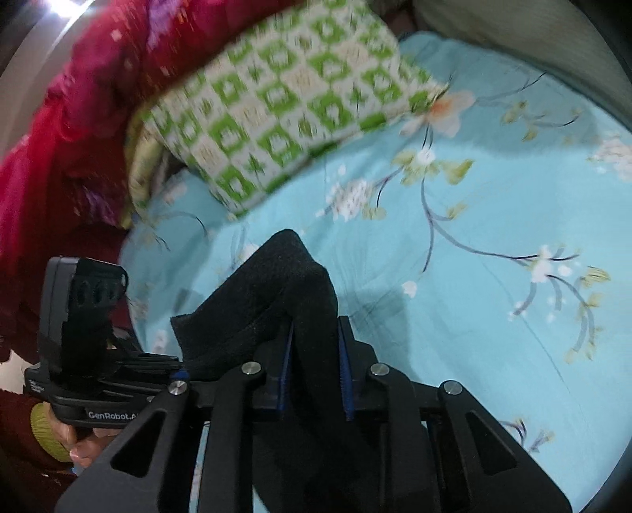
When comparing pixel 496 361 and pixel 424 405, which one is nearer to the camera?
pixel 424 405

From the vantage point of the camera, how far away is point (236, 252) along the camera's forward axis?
24.3 cm

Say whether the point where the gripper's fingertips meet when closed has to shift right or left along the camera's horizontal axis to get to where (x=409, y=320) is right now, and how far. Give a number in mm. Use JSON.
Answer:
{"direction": "right", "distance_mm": 67}

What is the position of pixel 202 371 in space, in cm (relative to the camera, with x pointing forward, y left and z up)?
(11.1, 6.0, -5.9)

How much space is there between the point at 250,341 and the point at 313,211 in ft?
0.481

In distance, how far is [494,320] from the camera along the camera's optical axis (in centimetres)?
13.0

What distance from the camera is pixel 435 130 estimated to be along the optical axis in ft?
0.641

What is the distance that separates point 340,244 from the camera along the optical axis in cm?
20.3

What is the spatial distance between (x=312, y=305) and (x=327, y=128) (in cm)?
20.3

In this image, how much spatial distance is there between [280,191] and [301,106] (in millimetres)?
99

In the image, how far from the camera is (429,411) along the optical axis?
6.2 cm

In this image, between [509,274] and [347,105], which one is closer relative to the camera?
[509,274]

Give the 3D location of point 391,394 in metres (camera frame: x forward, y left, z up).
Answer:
(0.065, -0.024, -0.042)

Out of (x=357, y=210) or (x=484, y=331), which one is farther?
(x=357, y=210)

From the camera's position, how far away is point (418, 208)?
0.597 feet

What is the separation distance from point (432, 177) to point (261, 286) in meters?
0.167

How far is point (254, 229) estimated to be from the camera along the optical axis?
0.248m

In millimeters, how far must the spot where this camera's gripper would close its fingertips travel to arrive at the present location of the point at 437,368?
91

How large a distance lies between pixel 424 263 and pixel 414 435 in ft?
0.452

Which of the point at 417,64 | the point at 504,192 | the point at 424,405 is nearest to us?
the point at 424,405

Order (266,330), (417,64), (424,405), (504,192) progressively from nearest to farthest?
(424,405), (266,330), (504,192), (417,64)

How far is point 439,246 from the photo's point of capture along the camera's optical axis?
0.541ft

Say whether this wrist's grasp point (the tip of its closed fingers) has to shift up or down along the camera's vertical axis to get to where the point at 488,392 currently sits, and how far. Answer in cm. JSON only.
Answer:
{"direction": "down", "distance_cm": 5.3}

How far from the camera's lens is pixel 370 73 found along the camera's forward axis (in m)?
0.204

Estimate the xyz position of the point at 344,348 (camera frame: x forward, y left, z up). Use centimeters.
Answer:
(9.5, -1.3, -3.6)

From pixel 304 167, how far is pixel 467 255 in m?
0.190

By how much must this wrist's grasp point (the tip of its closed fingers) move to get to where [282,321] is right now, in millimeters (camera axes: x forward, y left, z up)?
(-18, 16, 8)
